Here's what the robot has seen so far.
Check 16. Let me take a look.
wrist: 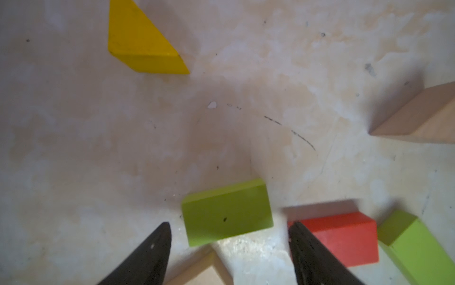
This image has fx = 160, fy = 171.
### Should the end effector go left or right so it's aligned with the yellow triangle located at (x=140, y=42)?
Left.

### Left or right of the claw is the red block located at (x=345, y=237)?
Right.

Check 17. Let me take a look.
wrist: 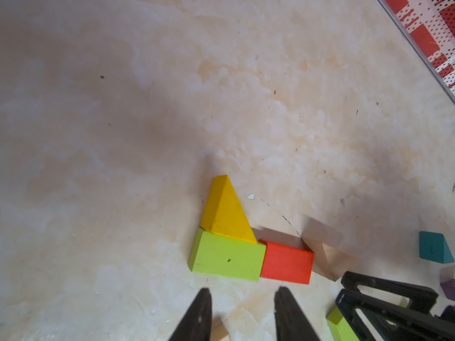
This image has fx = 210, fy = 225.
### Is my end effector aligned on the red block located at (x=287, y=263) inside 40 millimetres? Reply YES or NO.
NO.

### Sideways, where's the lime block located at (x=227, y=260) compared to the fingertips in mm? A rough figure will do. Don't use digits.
Left eleven millimetres.

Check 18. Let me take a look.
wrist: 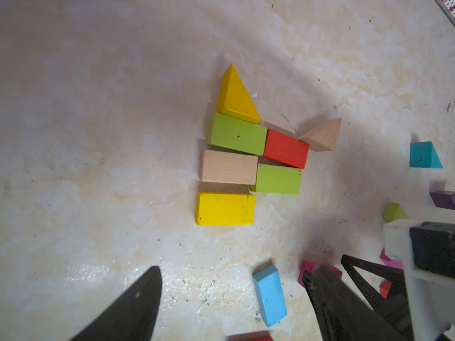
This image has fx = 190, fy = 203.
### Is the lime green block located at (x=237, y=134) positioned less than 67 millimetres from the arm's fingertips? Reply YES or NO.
NO.

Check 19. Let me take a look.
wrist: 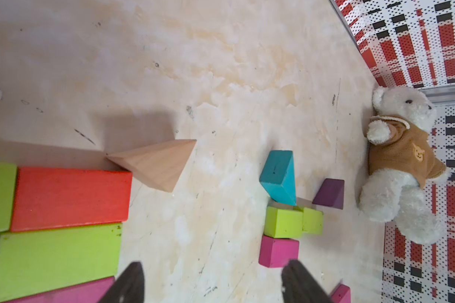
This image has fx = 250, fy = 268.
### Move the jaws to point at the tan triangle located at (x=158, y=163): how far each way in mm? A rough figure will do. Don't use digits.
Left thirty-five millimetres / up zero millimetres.

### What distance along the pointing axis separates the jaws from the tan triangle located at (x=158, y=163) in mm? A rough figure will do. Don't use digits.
Seventy-two millimetres.

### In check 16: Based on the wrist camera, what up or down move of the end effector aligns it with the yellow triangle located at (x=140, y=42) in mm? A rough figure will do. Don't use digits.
Up ninety-four millimetres.

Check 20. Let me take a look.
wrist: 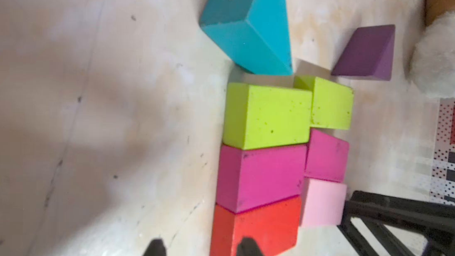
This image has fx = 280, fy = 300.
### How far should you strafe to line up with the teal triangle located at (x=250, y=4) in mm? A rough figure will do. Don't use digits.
Right nineteen millimetres.

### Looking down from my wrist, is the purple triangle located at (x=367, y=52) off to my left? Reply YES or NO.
NO.

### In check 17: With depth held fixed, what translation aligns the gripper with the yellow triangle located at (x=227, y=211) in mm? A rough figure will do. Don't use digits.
Left ten millimetres / up two millimetres.

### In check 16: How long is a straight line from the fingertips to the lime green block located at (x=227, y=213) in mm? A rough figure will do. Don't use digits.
Twelve millimetres.

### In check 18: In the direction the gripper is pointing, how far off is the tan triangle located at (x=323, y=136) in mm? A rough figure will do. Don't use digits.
One hundred fifty-three millimetres.

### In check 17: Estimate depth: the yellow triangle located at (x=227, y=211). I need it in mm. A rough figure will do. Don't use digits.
One hundred fifty-one millimetres.

